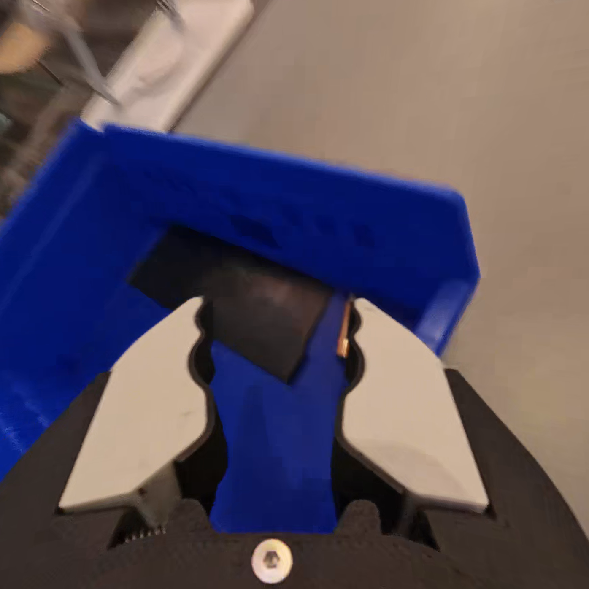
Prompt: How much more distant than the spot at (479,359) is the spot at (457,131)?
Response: 6.5 cm

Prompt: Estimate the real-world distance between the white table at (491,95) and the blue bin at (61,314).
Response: 38.3 cm

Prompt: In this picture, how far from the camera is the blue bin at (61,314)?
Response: 29.3 cm

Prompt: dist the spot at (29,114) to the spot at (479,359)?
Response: 319.7 cm

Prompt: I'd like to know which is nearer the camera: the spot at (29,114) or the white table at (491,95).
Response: the white table at (491,95)

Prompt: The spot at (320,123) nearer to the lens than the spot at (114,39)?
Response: yes

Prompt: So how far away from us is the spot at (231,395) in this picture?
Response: 23.8 cm

